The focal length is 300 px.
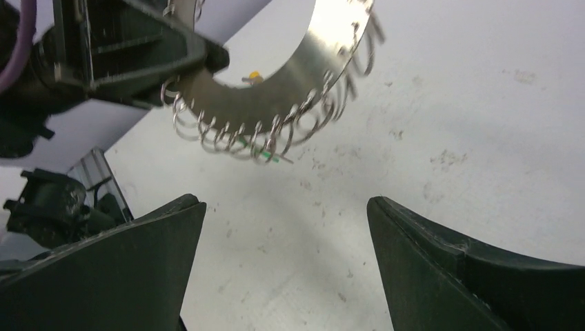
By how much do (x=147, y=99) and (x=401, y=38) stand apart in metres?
0.417

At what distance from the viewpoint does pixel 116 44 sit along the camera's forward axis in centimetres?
19.2

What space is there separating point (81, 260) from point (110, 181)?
1.976 ft

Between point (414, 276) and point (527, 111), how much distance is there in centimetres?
34.0

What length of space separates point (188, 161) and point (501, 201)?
0.455m

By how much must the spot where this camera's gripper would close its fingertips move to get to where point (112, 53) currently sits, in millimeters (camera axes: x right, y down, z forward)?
(-112, -90, 42)

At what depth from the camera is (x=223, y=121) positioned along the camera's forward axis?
0.167 m

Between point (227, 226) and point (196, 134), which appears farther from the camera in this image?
point (196, 134)

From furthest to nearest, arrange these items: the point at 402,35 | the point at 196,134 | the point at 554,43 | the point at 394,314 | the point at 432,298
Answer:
the point at 196,134 → the point at 402,35 → the point at 554,43 → the point at 394,314 → the point at 432,298

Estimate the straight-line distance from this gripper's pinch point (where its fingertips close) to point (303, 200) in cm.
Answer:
23.8

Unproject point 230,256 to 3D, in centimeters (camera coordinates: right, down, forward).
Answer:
(-7.6, 11.8, 38.3)

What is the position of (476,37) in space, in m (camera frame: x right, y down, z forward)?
(0.264, -0.181, 0.420)

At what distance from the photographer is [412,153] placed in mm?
359

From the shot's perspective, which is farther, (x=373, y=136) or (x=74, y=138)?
(x=74, y=138)

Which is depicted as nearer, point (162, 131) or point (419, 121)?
point (419, 121)

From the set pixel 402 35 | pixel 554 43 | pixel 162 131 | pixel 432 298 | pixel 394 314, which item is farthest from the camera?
pixel 162 131

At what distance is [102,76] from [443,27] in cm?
47.2

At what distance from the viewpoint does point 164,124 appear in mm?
630

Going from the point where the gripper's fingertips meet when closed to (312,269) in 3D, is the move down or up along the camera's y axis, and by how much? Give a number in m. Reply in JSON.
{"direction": "down", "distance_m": 0.097}

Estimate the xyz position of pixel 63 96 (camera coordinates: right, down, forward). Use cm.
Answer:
(-18.8, -5.6, 24.4)

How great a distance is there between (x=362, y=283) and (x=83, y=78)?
0.292 m

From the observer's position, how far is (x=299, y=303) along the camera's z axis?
0.316m

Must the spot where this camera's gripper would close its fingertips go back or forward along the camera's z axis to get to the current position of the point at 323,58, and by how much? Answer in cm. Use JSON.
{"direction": "back", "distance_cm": 2.0}

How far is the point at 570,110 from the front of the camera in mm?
313

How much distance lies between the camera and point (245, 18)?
2.503 ft

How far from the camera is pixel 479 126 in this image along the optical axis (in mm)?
344

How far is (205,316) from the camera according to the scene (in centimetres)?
35.1
